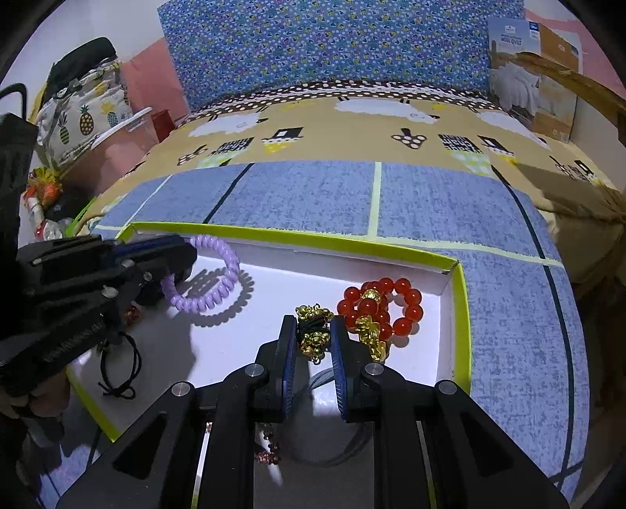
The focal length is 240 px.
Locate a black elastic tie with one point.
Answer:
(121,372)

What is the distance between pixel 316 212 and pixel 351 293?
94 mm

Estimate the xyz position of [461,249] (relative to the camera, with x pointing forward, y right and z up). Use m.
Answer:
(0.153, 0.110, 0.010)

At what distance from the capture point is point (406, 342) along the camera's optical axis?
4.72 inches

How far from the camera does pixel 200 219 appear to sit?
0.224 m

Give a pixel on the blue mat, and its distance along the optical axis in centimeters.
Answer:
(509, 274), 13.1 centimeters

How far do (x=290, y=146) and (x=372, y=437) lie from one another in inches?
20.49

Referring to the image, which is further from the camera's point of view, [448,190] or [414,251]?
[448,190]

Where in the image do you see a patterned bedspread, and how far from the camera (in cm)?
(352, 125), 53.8 cm

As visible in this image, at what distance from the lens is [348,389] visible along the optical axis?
7.1 centimetres

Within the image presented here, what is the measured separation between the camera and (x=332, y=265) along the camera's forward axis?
14.6 cm

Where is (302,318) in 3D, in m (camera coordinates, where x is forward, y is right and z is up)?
(0.124, -0.005, -0.029)

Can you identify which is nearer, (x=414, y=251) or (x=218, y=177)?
(x=414, y=251)

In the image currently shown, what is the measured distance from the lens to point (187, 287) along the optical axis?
0.545ft

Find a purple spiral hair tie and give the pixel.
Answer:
(219, 290)

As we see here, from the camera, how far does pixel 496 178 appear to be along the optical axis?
0.323m

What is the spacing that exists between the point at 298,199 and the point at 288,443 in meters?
0.191

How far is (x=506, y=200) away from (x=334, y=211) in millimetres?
182

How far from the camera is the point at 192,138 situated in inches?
27.27

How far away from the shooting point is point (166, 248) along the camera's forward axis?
123mm

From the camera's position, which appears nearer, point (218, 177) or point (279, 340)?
point (279, 340)
